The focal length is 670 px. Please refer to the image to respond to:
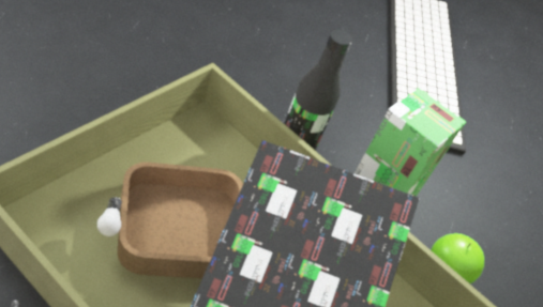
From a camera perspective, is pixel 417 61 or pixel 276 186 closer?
pixel 276 186

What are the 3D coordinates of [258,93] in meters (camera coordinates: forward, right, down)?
(1.115, -0.022, -0.100)

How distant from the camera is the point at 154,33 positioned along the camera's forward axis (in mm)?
1151

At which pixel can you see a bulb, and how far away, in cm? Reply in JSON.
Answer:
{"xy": [110, 218], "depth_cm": 80.6}

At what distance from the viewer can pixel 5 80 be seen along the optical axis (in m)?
0.996

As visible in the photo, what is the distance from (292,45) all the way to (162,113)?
33.5cm

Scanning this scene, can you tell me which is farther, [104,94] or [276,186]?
[104,94]

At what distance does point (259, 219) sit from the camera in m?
0.753

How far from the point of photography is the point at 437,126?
2.832 feet

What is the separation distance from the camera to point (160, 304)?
0.813 meters

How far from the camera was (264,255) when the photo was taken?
2.416 feet

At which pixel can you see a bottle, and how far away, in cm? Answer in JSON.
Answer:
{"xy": [319, 92], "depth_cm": 91.9}

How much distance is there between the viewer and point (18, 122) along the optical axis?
3.117 ft

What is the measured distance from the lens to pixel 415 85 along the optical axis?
3.956 feet

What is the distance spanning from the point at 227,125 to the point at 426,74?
0.415 m

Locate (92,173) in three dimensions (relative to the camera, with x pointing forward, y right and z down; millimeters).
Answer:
(919, -248, 28)

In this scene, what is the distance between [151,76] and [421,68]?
49.8 cm

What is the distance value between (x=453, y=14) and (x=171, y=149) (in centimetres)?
74.7
